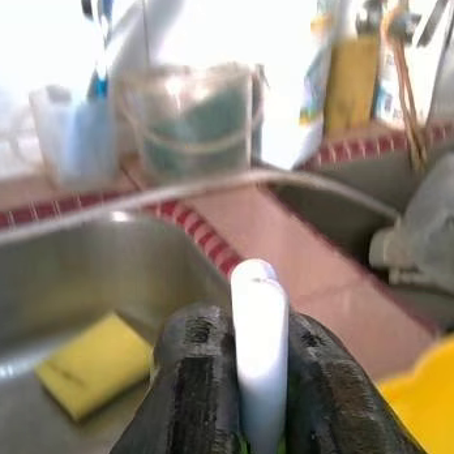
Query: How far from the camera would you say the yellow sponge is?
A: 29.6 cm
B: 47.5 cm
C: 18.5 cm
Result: B
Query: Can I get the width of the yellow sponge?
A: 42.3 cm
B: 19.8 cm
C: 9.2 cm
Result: C
